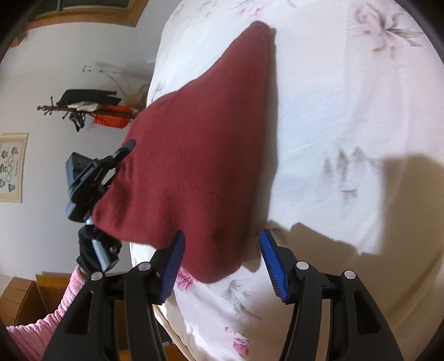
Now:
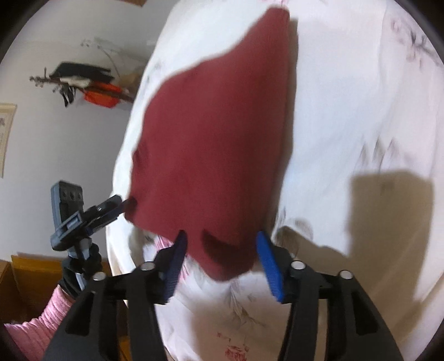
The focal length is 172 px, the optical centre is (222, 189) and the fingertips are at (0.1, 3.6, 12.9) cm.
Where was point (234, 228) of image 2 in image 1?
[220, 230]
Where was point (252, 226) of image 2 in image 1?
[237, 229]
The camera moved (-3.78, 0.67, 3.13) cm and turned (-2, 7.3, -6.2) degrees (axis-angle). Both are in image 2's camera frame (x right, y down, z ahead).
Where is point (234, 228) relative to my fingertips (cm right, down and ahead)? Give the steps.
Same point in image 1: (220, 230)
Lens distortion: small
With the camera's turn undone = (220, 230) rotated by (2, -7.3, 6.2) degrees = (194, 222)
Parallax in x = 194 − 234 = -40 px
Pixels from centre = 194 − 222 = -28 px
Depth = (focal length × move right − pixels from centre × move ahead) / parallax = (172 × (-3.78) − (-28) × 3.13) / (-40) = (-650.16 − (-87.64)) / (-40) = -562.52 / (-40) = 14.1 cm
Right of the camera = (x − centre x) × depth / focal length = (234 − 222) × 14.1 / 172 = 1.0 cm
Down from the camera = (y − centre y) × depth / focal length = (228 − 189) × 14.1 / 172 = 3.2 cm
From the fingertips = (right, down, depth) − fingertips = (1.0, 3.2, 14.1) − (0.1, 3.6, 12.9) = (0.9, -0.4, 1.2) cm
Between the fingers? maybe
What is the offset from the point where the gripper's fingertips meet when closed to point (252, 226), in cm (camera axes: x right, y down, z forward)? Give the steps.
Same point in image 1: (237, 229)
Lens distortion: small
With the camera's turn undone = (237, 229) rotated by (2, -7.3, 6.2) degrees = (211, 223)
Parallax in x = 211 − 252 = -41 px
Pixels from centre = 211 − 222 = -11 px
Depth = (focal length × move right − pixels from centre × move ahead) / parallax = (172 × (-3.78) − (-11) × 3.13) / (-41) = (-650.16 − (-34.43)) / (-41) = -615.73 / (-41) = 15.0 cm
Right of the camera = (x − centre x) × depth / focal length = (252 − 222) × 15.0 / 172 = 2.6 cm
Down from the camera = (y − centre y) × depth / focal length = (226 − 189) × 15.0 / 172 = 3.2 cm
From the fingertips = (right, down, depth) − fingertips = (2.6, 3.2, 15.0) − (0.1, 3.6, 12.9) = (2.5, -0.4, 2.1) cm
Between the fingers? no
